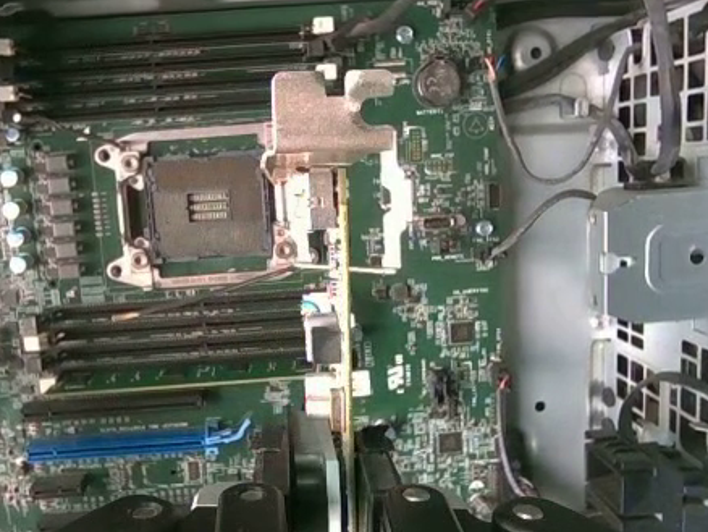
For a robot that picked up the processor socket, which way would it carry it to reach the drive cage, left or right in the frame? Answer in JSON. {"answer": "right"}
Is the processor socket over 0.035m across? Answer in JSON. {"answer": true}
